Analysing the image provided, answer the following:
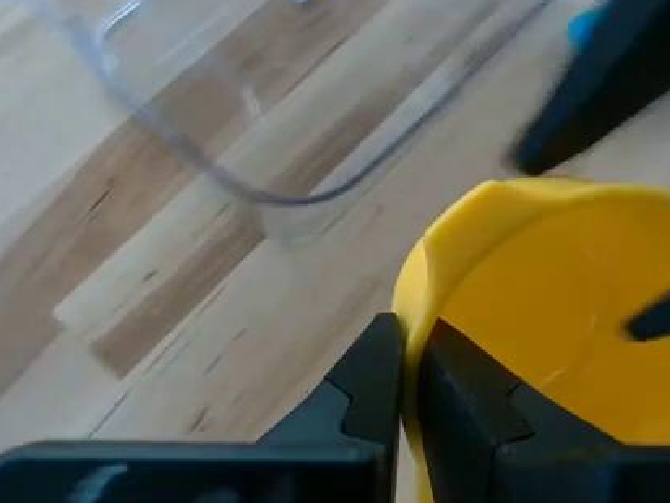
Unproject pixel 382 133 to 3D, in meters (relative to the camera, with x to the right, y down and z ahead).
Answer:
(0.025, -0.061, 0.273)

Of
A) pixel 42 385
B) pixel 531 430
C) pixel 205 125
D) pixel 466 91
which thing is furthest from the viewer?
pixel 466 91

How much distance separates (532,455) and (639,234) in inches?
3.07

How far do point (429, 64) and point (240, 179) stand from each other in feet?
0.40

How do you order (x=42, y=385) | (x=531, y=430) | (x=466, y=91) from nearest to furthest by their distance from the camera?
(x=531, y=430) < (x=42, y=385) < (x=466, y=91)

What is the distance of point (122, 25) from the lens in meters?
0.27

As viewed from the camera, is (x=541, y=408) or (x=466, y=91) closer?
(x=541, y=408)

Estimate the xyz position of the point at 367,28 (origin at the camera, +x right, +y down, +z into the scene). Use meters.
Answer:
(0.018, -0.121, 0.283)

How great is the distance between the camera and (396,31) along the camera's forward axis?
285 mm

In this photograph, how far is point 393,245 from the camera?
263 millimetres

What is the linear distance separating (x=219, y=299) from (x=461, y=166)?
0.14 metres

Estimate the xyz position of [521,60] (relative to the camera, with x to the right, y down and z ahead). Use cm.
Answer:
(10.6, -10.8, 29.1)

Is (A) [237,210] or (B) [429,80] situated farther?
(B) [429,80]

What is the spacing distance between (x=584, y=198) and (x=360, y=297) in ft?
0.55

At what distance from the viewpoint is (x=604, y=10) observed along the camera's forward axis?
0.310 ft

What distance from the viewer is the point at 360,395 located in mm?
70

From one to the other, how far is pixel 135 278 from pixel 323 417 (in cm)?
20.4

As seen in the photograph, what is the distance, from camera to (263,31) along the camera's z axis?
0.904 feet

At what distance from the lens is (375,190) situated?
0.876 feet

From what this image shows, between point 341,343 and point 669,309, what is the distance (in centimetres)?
17.8

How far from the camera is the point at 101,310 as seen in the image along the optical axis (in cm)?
24.2

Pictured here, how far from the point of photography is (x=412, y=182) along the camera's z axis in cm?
27.0

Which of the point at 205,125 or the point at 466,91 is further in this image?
the point at 466,91
